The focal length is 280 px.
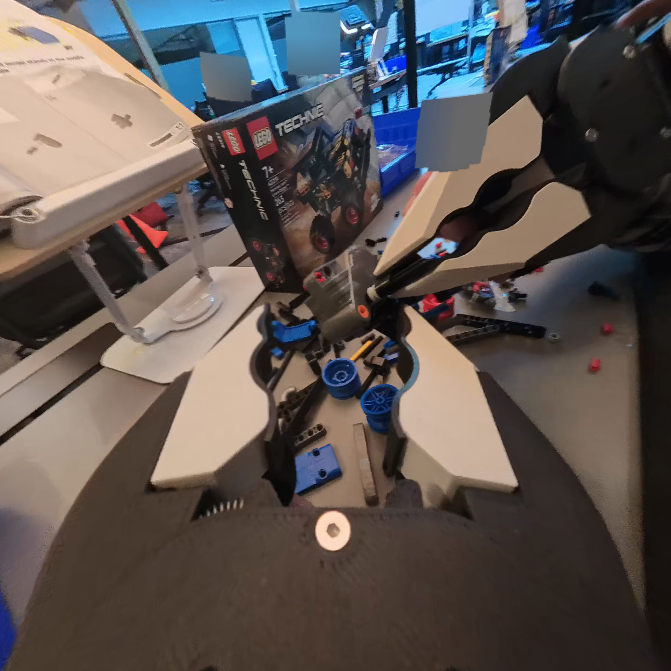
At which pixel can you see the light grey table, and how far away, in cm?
(566,399), 19.7 cm

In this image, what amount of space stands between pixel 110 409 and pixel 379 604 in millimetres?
362

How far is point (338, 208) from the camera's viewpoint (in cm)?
39.0

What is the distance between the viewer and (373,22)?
189.91 inches

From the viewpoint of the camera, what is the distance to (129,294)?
1.656 ft

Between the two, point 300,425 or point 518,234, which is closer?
point 518,234

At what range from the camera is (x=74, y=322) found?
44.78 inches

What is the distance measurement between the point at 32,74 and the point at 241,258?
0.942 feet

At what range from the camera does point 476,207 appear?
0.17 metres

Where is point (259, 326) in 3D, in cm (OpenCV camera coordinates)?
(-3.1, -0.3, 11.4)

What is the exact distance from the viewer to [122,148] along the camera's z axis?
11.11 inches

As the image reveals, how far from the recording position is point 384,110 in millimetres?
3310

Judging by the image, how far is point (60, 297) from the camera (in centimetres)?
107.3

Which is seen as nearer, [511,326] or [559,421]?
[559,421]

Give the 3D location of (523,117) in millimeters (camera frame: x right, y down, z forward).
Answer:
(84, -98, 126)

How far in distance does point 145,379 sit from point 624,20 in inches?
76.96

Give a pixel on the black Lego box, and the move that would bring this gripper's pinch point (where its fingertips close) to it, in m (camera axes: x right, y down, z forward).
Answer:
[290,196], offset (-0.050, -0.139, 0.160)

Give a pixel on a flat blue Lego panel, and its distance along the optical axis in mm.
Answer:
(317, 468), 197 mm

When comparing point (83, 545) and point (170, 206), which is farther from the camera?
point (170, 206)

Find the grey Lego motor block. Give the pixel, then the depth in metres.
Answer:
(339, 297), 0.125 metres

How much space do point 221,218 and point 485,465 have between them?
143.14 inches

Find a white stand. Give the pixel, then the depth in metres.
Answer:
[109, 174], 0.250 metres
